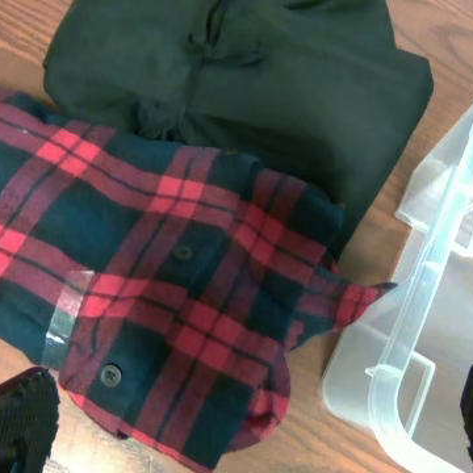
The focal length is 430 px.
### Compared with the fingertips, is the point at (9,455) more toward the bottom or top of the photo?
The point at (9,455) is nearer the bottom of the photo than the fingertips.

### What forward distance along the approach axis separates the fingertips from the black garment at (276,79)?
Estimated 27.4 cm.

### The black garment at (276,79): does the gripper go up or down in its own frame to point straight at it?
The gripper should go up.

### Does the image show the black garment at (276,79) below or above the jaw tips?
In the image, the black garment at (276,79) is above the jaw tips.

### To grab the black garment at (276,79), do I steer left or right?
Should be right.

